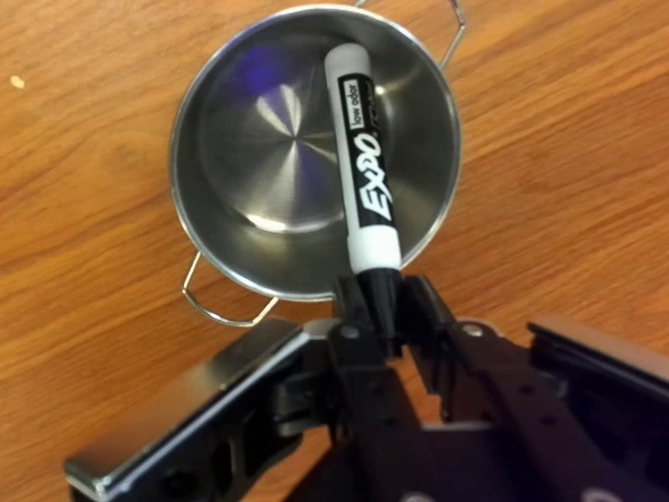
Let's figure out how wide the marker is.
1.5 cm

